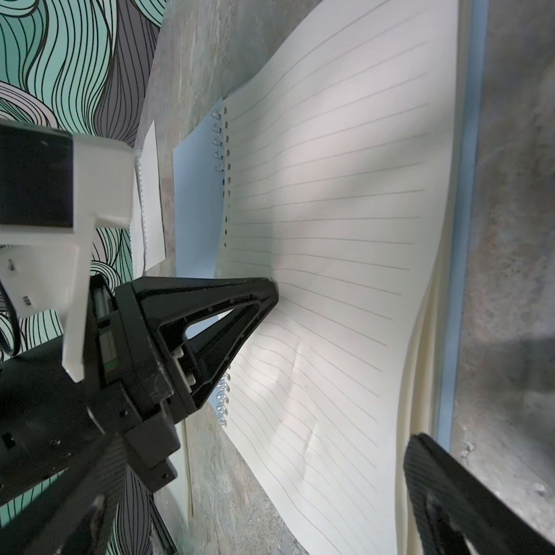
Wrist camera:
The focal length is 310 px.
[request] the lined notebook at <337, 126> relative to the jaws, all three axes please
A) left by 3.6 centimeters, up by 8.1 centimeters, forward by 9.7 centimeters B) right by 3.6 centimeters, down by 8.1 centimeters, forward by 9.7 centimeters C) right by 3.6 centimeters, up by 8.1 centimeters, forward by 9.7 centimeters D) left by 3.6 centimeters, down by 8.1 centimeters, forward by 9.7 centimeters
[reply] C)
